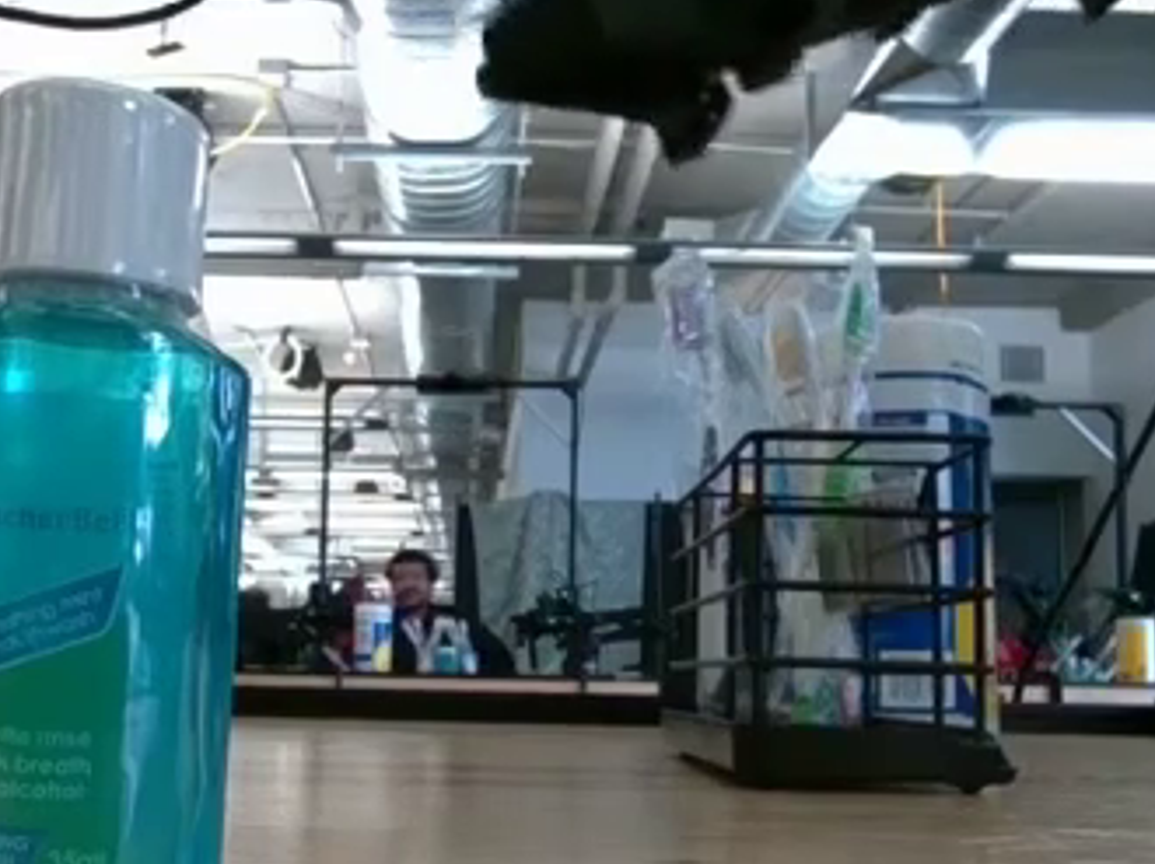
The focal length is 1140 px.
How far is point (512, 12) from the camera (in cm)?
34.2
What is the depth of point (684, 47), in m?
0.336
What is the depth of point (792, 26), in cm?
35.4
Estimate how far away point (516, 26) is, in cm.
34.2
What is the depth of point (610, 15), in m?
0.337
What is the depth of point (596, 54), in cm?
34.0
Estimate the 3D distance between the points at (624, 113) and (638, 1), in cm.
5.2
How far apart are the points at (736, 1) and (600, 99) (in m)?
0.066
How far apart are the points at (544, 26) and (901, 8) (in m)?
0.118
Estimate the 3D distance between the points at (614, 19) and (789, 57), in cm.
6.9
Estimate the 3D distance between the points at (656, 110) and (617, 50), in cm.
5.0
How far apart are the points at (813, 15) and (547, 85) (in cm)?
8.3
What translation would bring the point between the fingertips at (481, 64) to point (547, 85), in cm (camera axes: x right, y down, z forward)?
2.2, 0.1, 1.3
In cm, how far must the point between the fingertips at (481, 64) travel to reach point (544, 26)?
2.6
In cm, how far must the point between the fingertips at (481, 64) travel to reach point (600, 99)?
4.3
